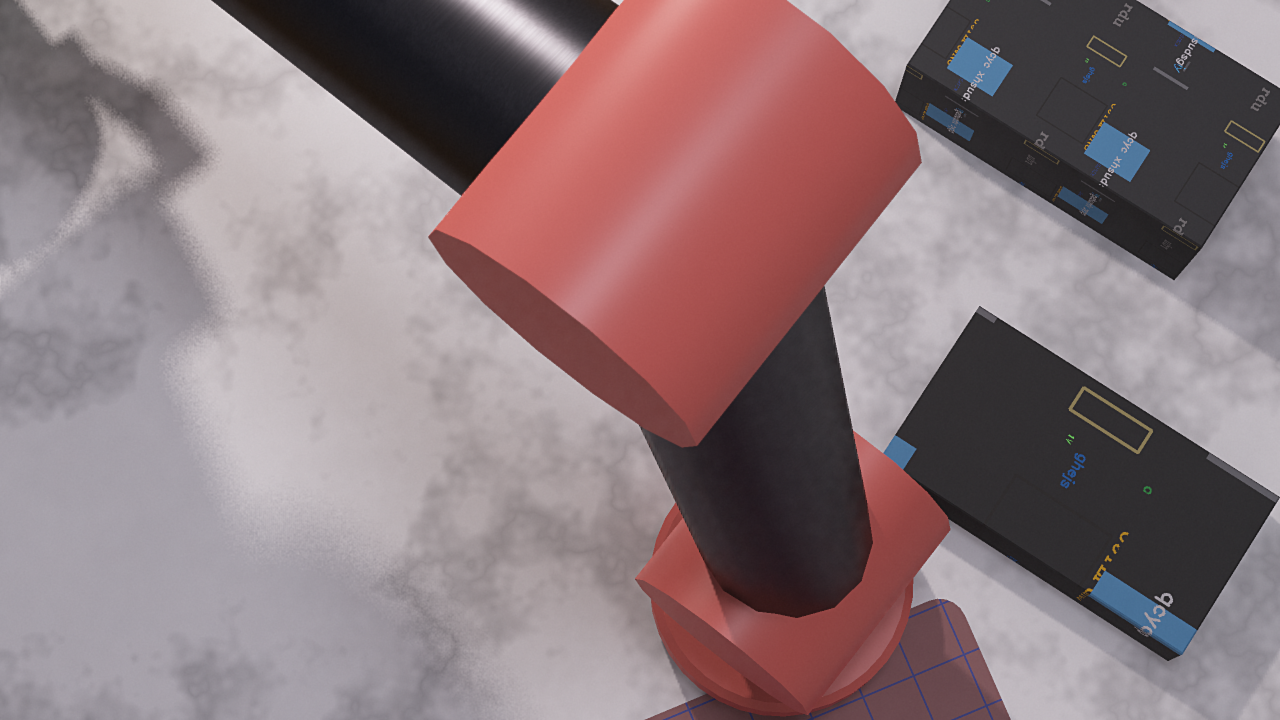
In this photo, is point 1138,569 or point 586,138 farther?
point 1138,569

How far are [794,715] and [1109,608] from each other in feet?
0.520

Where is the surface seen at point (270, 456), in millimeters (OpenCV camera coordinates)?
(-181, 47, 1302)

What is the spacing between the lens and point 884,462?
1124 millimetres

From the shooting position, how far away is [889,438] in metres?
1.303

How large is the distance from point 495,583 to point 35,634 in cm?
22.4

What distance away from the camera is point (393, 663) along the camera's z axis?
1.282 meters

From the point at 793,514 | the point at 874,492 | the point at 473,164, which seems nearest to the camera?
the point at 473,164

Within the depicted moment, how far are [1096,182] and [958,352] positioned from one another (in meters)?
0.104

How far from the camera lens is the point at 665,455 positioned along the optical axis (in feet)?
2.958

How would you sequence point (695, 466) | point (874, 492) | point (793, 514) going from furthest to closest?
point (874, 492), point (793, 514), point (695, 466)

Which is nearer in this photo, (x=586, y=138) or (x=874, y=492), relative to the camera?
(x=586, y=138)

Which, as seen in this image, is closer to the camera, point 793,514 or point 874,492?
point 793,514

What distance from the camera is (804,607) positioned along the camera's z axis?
1.102 metres

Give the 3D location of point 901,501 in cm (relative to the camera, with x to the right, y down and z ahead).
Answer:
(11.1, 6.0, 112.7)

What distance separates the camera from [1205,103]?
1.266 meters

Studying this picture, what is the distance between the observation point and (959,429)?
1.266 meters

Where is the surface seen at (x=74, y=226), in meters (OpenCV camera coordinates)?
(-0.282, -0.067, 1.325)

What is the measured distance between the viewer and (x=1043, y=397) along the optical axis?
126.9 centimetres

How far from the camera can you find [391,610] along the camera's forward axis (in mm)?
1287

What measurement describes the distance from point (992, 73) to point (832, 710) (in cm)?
31.5

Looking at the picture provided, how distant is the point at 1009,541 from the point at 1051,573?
1.04 inches

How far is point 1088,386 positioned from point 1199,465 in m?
0.064
